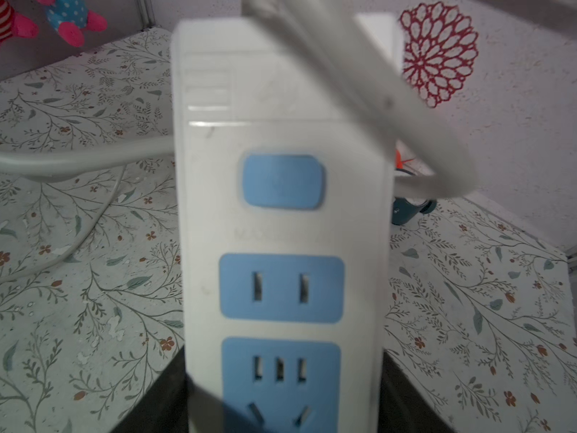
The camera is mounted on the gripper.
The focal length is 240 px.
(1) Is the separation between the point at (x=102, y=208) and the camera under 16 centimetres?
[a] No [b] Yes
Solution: [a] No
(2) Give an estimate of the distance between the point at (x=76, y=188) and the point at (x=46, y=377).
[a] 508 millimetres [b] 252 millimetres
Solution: [b] 252 millimetres
